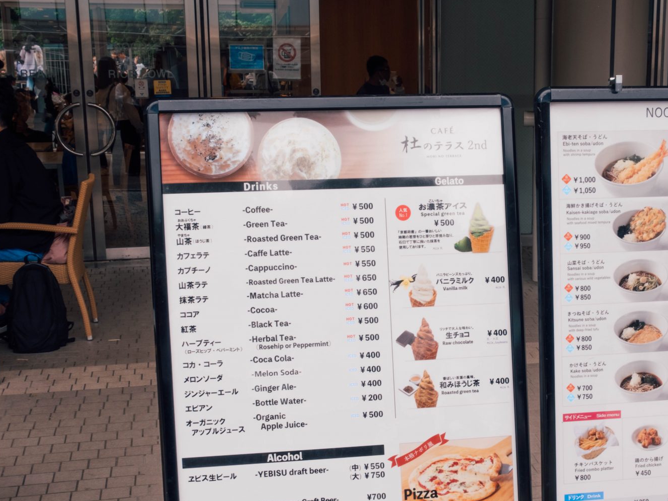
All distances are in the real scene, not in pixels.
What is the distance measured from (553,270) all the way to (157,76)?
7396 mm

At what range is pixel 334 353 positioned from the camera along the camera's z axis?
2.45m

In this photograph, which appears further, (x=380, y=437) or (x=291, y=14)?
(x=291, y=14)

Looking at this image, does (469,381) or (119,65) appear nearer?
(469,381)

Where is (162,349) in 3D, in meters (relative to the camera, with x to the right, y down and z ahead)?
(-0.40, 0.23, 2.40)

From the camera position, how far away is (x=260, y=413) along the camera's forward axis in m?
2.42

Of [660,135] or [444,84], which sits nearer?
[660,135]

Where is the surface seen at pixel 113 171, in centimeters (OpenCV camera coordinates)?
(-195, -69, 933)

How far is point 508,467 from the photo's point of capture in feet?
8.11

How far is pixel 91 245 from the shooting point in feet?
31.1

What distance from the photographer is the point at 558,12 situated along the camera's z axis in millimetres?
7787

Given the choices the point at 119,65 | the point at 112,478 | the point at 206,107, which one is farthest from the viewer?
the point at 119,65

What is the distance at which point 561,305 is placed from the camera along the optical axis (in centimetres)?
247

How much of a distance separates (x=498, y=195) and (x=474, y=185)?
67 mm

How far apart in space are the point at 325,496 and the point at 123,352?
13.6 ft

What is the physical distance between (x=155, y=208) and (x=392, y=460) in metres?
0.82

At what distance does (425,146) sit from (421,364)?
529 millimetres

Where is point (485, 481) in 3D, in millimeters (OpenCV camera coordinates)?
(375, 572, 2462)

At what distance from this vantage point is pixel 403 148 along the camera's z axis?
2.46 m

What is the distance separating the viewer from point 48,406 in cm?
533

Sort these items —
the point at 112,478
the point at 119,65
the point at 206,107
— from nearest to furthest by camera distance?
the point at 206,107, the point at 112,478, the point at 119,65

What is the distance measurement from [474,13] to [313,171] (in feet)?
24.0

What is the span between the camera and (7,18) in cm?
903
